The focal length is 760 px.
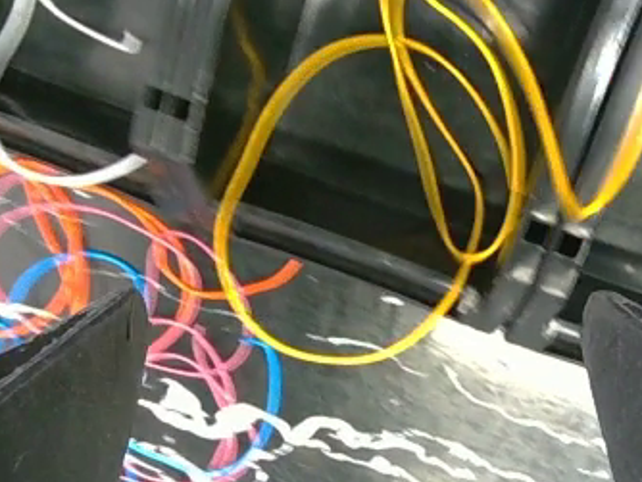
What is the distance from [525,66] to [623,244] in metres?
0.08

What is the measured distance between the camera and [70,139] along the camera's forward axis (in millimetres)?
287

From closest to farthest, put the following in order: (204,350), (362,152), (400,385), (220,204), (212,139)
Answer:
(212,139) → (220,204) → (362,152) → (400,385) → (204,350)

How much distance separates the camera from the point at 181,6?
22.2 centimetres

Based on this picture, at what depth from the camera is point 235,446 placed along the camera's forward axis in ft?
1.18

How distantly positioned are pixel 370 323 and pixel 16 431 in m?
0.23

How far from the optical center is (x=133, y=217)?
1.116 feet

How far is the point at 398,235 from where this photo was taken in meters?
0.28

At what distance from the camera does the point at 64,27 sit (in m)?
0.32

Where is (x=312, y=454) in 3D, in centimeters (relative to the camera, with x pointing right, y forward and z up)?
(-0.3, 34.9, -9.7)

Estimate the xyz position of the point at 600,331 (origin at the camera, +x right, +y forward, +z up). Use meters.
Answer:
(0.053, 0.139, -0.017)

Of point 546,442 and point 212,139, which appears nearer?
point 212,139

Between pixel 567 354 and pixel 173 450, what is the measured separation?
0.20 m

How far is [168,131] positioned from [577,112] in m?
0.12

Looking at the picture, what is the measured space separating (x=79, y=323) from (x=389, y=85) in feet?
0.62

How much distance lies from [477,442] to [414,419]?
0.095ft

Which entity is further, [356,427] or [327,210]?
[356,427]

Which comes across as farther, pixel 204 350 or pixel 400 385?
pixel 204 350

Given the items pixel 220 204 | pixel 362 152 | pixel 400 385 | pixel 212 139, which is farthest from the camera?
pixel 400 385

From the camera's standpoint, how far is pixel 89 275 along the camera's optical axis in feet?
1.17

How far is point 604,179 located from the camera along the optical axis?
0.20 meters

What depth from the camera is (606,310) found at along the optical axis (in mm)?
135

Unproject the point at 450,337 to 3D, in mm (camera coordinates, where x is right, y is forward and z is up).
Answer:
(54, 312, -40)
